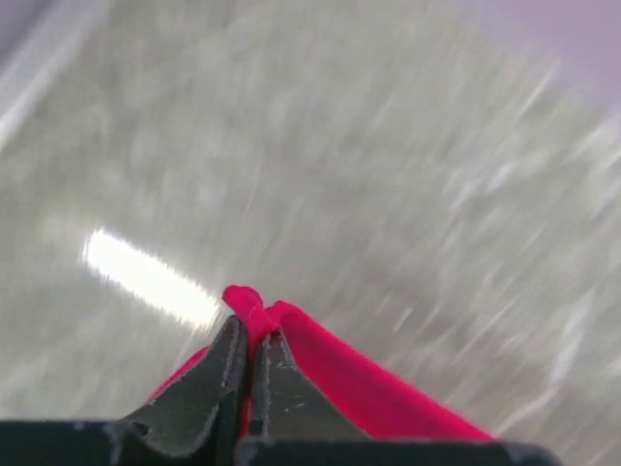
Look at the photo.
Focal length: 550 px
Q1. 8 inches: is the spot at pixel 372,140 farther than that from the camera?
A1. yep

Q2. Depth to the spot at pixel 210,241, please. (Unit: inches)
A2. 15.9

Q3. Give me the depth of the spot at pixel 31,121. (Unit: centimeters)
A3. 38.8

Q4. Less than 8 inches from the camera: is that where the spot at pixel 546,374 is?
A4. nope

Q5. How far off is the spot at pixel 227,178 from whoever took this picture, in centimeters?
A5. 41.8

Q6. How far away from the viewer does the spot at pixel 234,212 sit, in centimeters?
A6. 41.4

